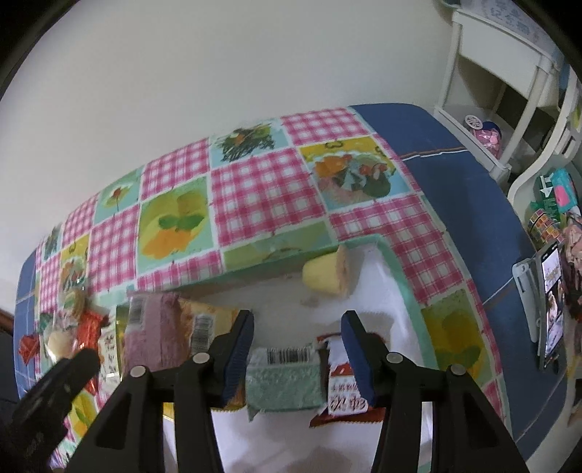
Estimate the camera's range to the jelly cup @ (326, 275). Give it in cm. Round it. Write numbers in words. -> Eighteen centimetres
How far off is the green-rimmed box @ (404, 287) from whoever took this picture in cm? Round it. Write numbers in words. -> Eighteen centimetres
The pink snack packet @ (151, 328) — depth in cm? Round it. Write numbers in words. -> Fourteen centimetres
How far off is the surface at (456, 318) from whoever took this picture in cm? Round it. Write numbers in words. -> Eighteen centimetres
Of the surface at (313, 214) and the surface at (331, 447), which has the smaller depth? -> The surface at (331, 447)
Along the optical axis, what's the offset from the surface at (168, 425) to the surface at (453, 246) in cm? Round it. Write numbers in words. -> Six centimetres
